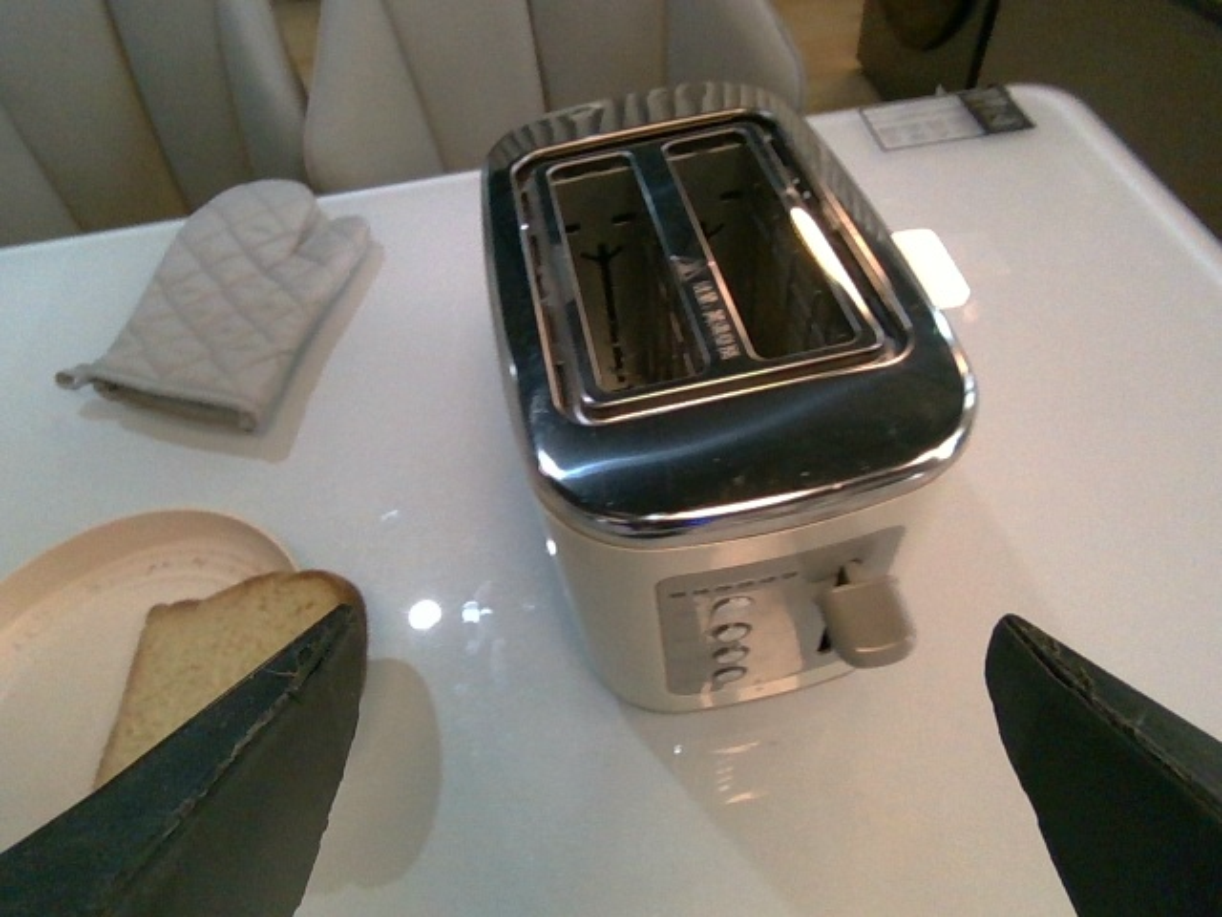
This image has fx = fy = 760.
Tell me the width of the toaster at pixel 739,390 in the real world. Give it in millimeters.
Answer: 149 millimeters.
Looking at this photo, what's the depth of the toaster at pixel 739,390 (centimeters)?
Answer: 24.4 centimeters.
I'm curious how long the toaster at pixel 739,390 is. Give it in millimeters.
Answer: 292 millimeters.
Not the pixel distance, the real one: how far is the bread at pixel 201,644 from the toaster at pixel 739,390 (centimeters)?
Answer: 30.2 centimeters.
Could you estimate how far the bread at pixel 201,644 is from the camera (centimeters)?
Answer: 37.7 centimeters.
